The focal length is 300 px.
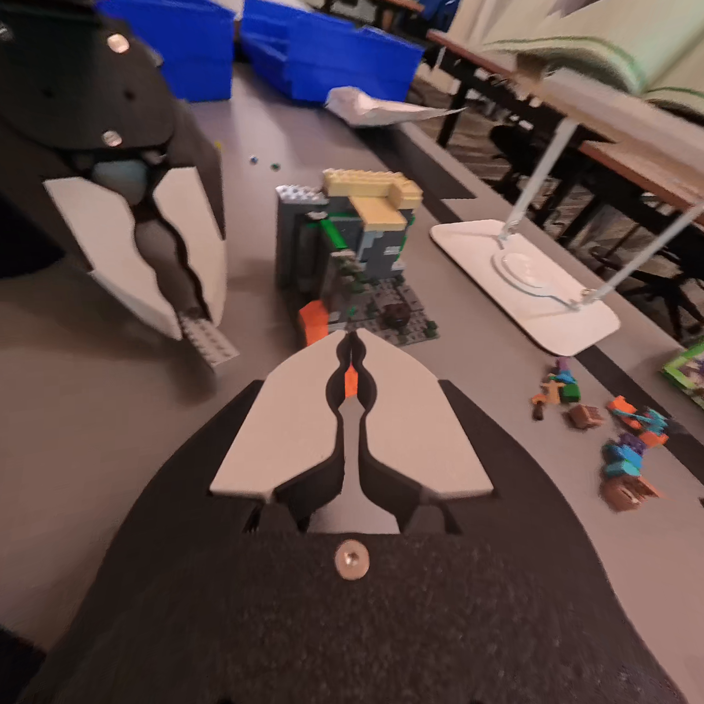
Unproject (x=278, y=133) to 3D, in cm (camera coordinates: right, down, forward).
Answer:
(-11.5, -34.0, 46.0)

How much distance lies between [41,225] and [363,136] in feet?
1.82

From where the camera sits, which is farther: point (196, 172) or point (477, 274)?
point (477, 274)

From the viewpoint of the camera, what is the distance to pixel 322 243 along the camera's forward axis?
0.712 feet

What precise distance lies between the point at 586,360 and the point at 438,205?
29.1cm

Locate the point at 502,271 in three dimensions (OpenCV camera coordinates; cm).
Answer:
(18.2, -9.7, 35.7)

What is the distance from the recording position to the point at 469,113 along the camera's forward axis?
13.459 ft

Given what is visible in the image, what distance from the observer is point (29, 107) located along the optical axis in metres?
0.12

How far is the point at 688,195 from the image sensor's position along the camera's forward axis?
3.633 ft

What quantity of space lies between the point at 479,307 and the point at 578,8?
0.840 feet

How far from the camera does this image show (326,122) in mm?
539

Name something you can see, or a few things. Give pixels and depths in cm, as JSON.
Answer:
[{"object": "loose small figures", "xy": [624, 449], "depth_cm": 23.3}]

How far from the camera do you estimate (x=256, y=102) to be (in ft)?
1.69

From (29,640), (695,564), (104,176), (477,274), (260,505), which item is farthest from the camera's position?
(477,274)

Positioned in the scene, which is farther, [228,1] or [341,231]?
[228,1]

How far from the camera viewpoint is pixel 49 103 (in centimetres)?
12.8

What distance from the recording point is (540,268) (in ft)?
1.25

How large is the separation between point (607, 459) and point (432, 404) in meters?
0.25
